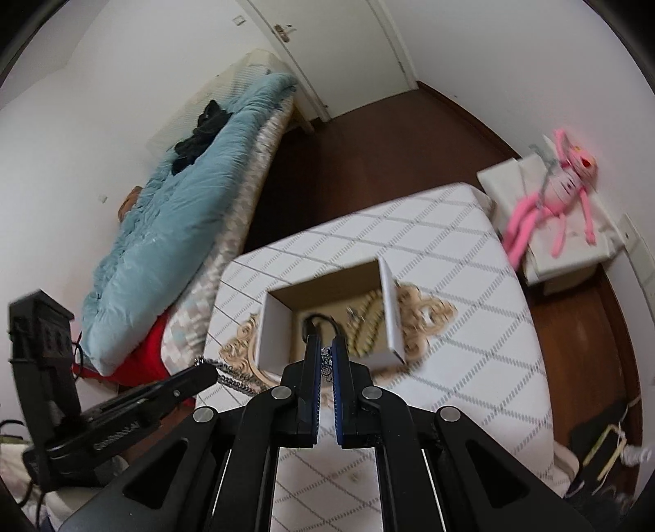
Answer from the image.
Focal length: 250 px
**What's the distance from my viewpoint to pixel (129, 343), in centimeters? Tell me briefly.**
In this image, the depth of pixel (129, 343) is roughly 47.2cm.

**What's the distance from my viewpoint to pixel (309, 118), in centimeters? Tell me briefly.**
In this image, the depth of pixel (309, 118) is roughly 195.1cm.

**What's the distance from my viewpoint to pixel (319, 257), in centimeters? Tell me briefly.**
In this image, the depth of pixel (319, 257) is roughly 45.7cm.

**What's the distance from my viewpoint to pixel (393, 118), in centimeters? Tell me briefly.**
In this image, the depth of pixel (393, 118) is roughly 150.3cm.

